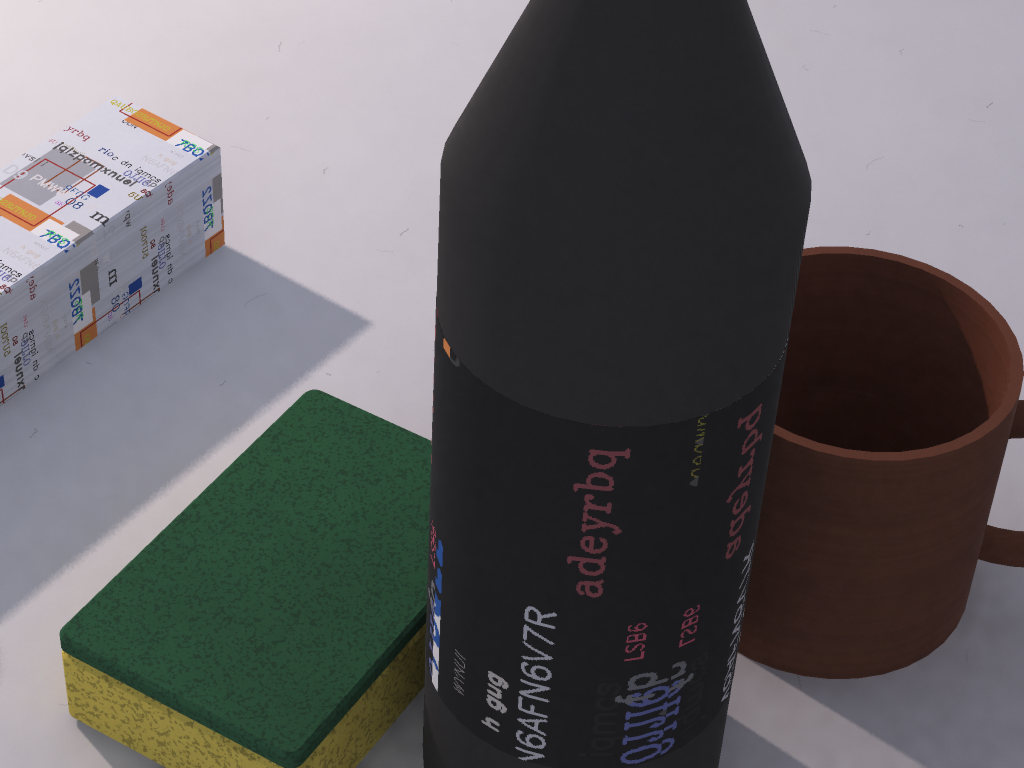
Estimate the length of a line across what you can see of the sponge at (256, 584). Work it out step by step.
Actual size ≈ 7.9 cm
Endpoints: (184, 509), (391, 723)
Apparent size = √((391 - 184)² + (723 - 509)²) = 298 px
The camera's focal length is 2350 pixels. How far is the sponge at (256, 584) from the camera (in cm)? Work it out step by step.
Depth = focal length × actual size / apparent size = 2350 × 7.9 / 298 = 62.3 cm
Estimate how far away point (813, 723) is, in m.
0.616
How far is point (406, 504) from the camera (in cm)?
62.5
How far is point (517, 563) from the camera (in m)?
0.511
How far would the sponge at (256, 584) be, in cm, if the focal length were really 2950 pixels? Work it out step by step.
Depth = focal length × actual size / apparent size = 2950 × 7.9 / 298 = 78.2 cm
